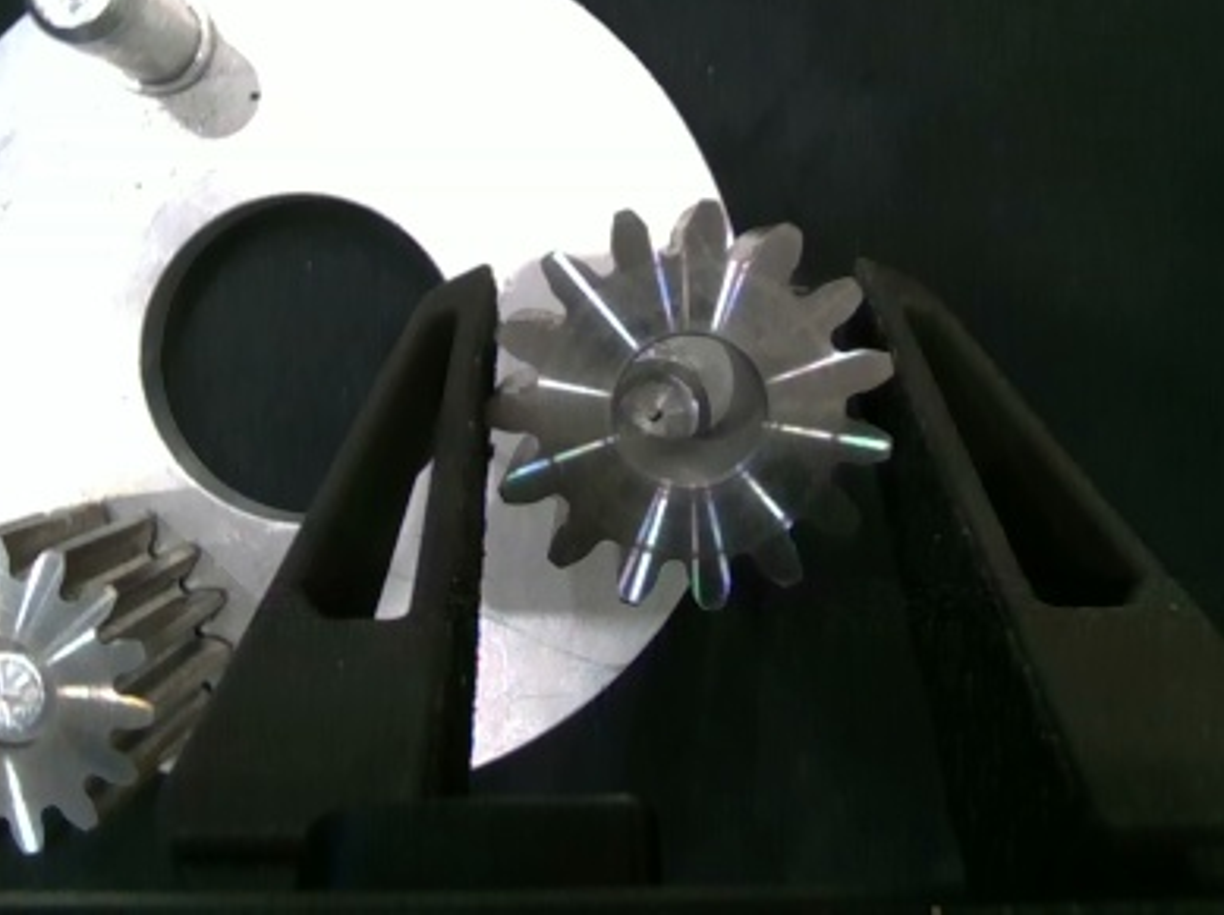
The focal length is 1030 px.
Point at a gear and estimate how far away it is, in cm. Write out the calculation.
Position in the image: (678, 413)
Edge pixels: (690, 212), (690, 580)
Span in the image = 580 - 212 = 368 px
Real span ≈ 3.7 cm
Depth = focal length × real span / span in the image = 1030 × 3.7 / 368 = 10.4 cm
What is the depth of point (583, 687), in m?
0.155
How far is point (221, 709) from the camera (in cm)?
7.0
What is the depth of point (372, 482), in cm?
9.2
